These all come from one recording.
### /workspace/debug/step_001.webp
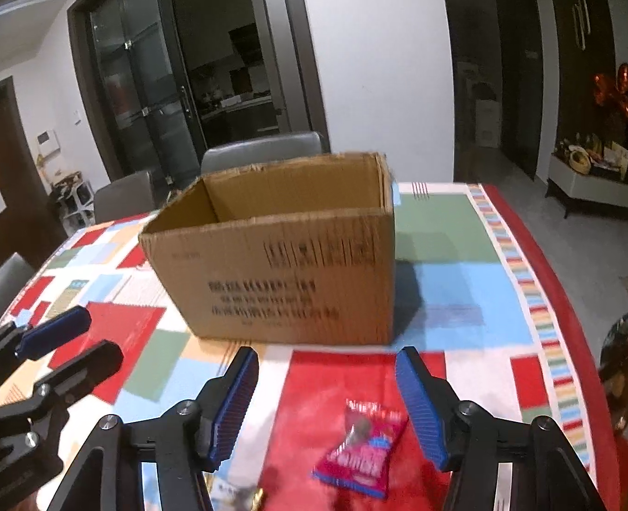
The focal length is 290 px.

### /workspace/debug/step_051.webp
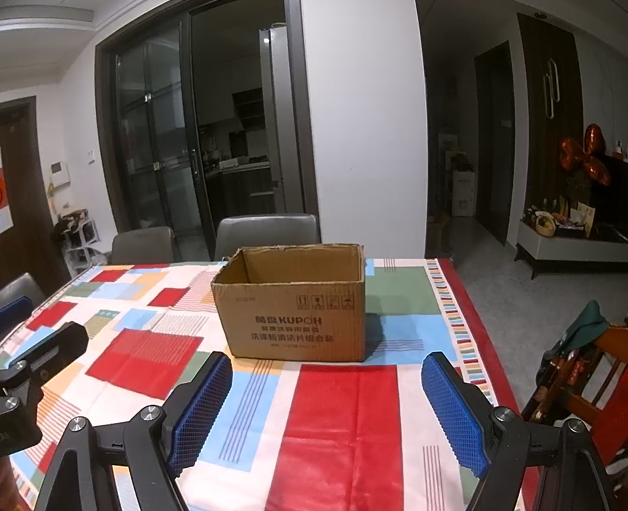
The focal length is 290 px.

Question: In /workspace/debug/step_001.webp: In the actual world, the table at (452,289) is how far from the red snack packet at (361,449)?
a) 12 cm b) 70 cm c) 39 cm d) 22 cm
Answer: d)

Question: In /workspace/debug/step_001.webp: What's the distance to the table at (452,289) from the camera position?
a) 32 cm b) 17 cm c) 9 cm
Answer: a)

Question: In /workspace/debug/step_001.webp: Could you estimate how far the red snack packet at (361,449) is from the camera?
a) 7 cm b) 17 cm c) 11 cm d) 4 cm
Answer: b)

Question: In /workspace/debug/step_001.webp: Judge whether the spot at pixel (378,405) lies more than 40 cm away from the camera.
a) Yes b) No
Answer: b)

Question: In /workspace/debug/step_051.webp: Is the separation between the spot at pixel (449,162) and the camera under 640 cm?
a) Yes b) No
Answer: a)

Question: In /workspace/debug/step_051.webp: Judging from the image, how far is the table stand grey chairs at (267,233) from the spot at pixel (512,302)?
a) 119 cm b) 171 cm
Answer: b)

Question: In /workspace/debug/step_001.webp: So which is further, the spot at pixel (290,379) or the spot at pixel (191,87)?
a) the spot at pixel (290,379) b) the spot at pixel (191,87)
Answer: b)

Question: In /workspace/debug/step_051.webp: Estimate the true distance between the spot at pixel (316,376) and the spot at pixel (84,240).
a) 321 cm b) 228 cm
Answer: b)

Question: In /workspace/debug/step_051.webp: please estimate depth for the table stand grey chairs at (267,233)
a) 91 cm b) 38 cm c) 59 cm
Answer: a)

